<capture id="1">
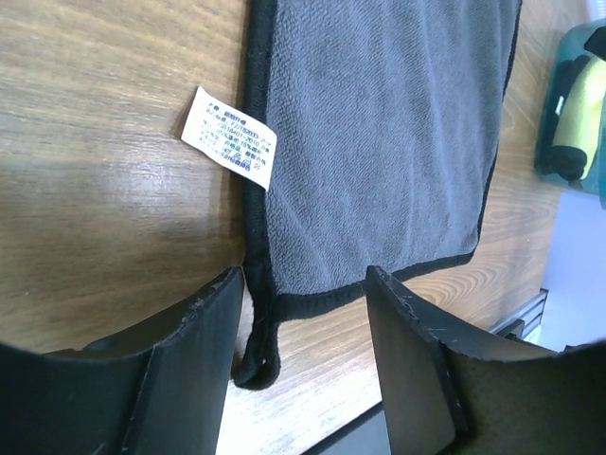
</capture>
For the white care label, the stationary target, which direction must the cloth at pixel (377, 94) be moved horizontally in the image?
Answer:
Left.
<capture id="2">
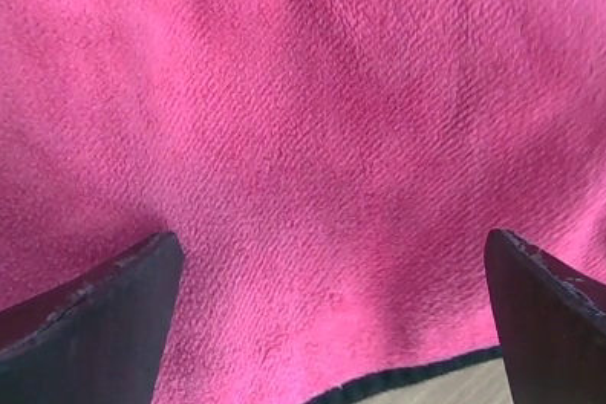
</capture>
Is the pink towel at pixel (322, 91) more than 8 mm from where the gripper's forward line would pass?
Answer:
Yes.
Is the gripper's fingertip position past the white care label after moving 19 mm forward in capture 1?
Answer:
No.
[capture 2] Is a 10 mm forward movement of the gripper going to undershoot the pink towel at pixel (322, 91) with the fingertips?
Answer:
Yes.
